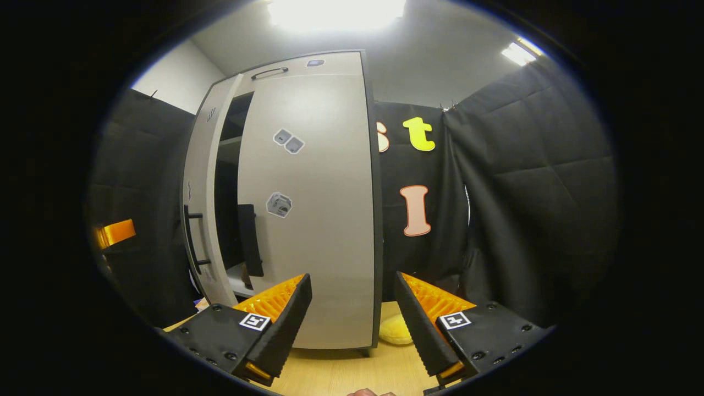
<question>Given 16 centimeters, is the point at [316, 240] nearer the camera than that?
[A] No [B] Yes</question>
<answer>A</answer>
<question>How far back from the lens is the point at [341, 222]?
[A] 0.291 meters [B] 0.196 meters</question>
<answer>A</answer>
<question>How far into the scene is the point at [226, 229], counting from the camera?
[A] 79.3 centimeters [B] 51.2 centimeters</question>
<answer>B</answer>
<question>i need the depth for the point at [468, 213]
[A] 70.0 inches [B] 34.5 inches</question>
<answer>B</answer>
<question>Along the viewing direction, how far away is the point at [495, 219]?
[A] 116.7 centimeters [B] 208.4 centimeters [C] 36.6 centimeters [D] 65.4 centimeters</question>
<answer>D</answer>
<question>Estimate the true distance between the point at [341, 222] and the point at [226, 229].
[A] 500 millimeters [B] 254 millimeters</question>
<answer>A</answer>
